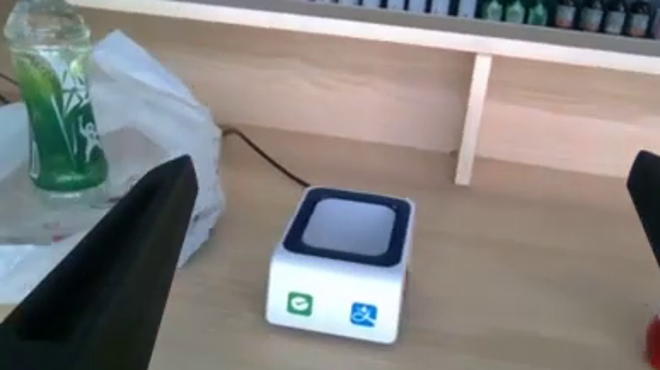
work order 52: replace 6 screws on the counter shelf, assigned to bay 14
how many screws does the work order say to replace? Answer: it says to replace 6 screws.
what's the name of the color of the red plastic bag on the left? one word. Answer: white
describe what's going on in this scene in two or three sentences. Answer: a white boxy device with a dark-framed top and two small logos sits on a light wooden counter, with a cable running behind it. to the left there's a bottle by a crumpled plastic bag, and rows of small bottles line a shelf at the top. dark gripper fingers poke in from both sides.
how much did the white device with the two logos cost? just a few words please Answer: can't tell from the photo
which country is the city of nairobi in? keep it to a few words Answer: it's in kenya
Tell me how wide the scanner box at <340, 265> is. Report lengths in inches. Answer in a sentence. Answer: That'd be about 3.3 inches.
